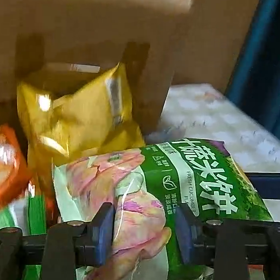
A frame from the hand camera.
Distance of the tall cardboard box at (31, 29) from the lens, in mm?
232 mm

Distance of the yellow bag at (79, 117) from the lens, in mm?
258 mm

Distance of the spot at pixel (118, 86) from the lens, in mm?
265 mm

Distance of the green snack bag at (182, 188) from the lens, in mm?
127 mm

